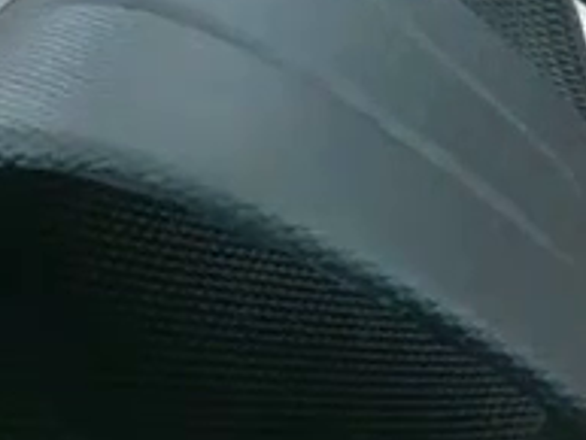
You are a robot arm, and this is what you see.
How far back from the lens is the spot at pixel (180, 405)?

0.136 meters.

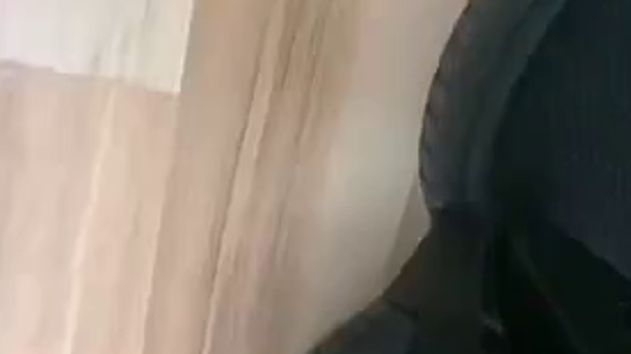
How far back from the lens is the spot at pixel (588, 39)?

0.116 meters.

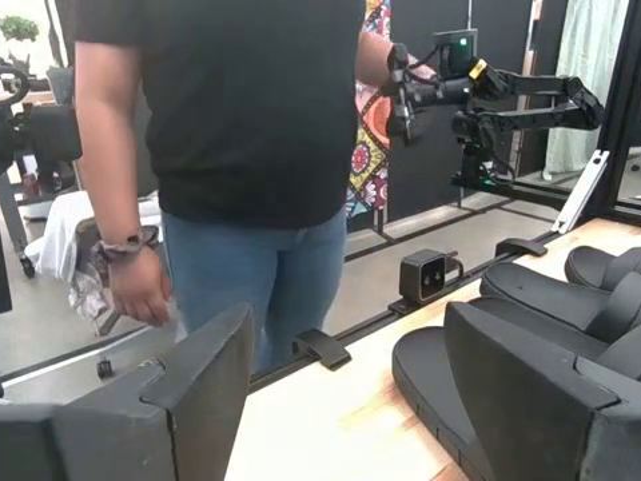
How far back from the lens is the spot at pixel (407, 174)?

2.944 meters.

